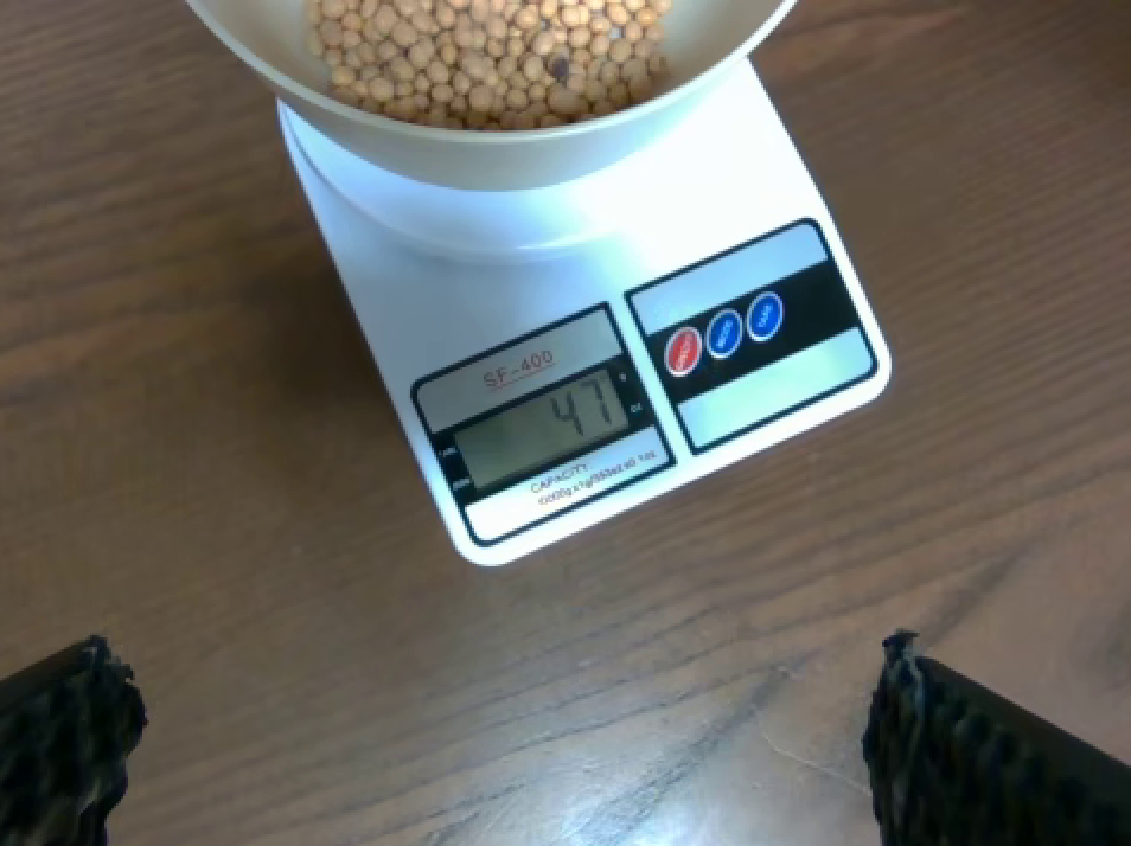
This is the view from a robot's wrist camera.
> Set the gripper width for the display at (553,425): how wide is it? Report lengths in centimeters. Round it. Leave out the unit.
2
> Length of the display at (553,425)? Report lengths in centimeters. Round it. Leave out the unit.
5
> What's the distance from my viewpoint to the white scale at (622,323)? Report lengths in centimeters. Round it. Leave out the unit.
24
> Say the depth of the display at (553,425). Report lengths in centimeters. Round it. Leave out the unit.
24
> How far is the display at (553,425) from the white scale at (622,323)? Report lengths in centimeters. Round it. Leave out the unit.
4
